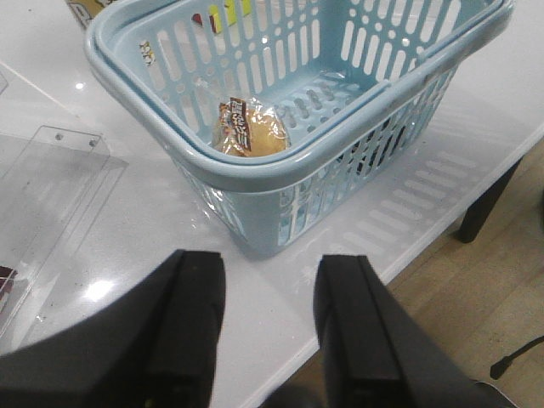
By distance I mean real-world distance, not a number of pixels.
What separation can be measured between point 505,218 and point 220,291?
55.07 inches

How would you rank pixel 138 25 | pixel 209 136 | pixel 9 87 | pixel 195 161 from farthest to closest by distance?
1. pixel 9 87
2. pixel 209 136
3. pixel 138 25
4. pixel 195 161

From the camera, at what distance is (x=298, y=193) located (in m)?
0.323

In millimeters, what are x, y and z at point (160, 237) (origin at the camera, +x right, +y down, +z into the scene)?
(-116, 54, 432)

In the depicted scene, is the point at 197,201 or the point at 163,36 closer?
the point at 163,36

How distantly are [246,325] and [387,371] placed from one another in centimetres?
32.4

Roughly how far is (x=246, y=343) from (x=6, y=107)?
0.450 metres

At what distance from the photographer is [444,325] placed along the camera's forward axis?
112.8 centimetres

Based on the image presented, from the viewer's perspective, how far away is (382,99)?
27.2 centimetres

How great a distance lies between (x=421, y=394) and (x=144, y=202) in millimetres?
425

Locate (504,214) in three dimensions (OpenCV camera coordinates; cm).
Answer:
(71.6, 9.1, 130.0)

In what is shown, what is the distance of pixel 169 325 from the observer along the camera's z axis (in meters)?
0.085

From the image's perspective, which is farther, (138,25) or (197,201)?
(197,201)

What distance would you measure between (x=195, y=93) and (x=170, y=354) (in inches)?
15.33

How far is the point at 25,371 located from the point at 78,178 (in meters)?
0.460

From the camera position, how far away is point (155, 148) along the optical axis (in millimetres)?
502

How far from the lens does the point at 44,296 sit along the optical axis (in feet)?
1.321

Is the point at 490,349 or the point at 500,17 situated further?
the point at 490,349

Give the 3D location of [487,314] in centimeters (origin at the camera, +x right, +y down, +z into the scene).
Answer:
(58.0, 34.8, 113.5)

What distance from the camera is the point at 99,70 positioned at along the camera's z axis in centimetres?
30.5

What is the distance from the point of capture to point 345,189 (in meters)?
0.418

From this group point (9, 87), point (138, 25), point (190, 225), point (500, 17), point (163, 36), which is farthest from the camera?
point (9, 87)

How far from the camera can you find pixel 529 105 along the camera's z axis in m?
0.513
